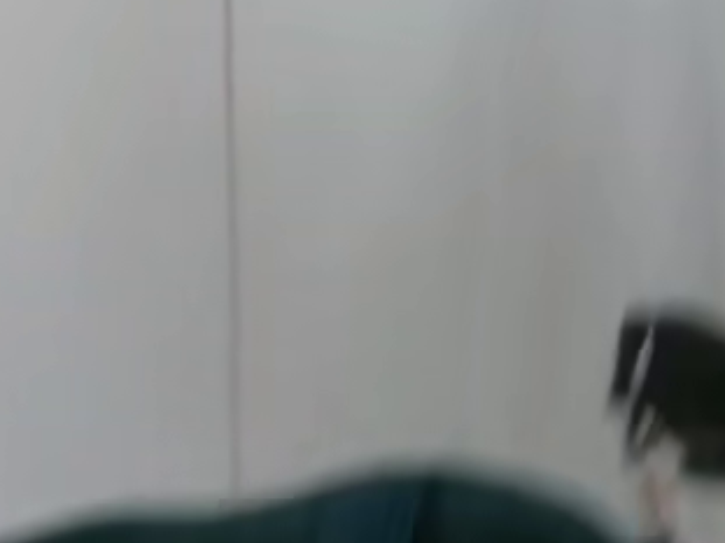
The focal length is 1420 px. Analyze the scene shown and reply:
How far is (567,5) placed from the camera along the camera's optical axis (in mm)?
1049

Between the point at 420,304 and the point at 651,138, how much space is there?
402 millimetres

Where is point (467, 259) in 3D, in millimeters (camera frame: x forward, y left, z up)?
(893, -66, 7)

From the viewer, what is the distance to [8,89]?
0.59 metres

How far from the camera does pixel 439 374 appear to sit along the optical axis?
33.63 inches

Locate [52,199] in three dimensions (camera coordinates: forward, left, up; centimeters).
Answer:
(60.7, 13.0, 3.0)

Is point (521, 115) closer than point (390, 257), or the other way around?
point (390, 257)

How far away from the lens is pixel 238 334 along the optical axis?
70.0 centimetres

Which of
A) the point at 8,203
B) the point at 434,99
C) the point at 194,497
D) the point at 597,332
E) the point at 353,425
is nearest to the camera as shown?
the point at 8,203

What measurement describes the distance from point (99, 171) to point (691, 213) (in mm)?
721

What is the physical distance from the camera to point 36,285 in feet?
1.95

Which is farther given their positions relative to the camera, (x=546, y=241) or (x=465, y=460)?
(x=546, y=241)

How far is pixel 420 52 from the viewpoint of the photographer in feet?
2.85

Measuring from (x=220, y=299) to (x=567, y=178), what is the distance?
408mm

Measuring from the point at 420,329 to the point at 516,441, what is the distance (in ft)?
0.44

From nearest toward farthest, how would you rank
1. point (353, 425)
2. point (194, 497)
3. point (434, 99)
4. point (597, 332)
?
point (194, 497) < point (353, 425) < point (434, 99) < point (597, 332)

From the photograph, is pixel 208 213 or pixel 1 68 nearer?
pixel 1 68

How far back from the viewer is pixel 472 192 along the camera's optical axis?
90.6 cm

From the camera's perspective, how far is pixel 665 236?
1174mm

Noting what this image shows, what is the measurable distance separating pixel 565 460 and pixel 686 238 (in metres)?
0.31

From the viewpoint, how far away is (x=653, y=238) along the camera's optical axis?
1154mm

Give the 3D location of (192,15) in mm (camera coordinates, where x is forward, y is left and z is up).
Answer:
(694, 81, 123)
